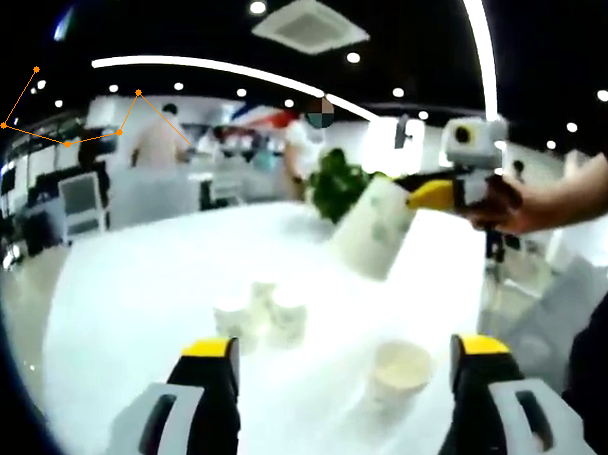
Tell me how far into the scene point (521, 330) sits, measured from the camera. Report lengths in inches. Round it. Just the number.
8
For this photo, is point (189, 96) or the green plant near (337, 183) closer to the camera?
green plant near (337, 183)
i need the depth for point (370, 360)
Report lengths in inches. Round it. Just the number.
12
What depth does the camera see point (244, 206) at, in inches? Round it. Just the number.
49
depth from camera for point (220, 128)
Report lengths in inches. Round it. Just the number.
183
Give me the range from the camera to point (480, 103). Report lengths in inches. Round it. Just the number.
114
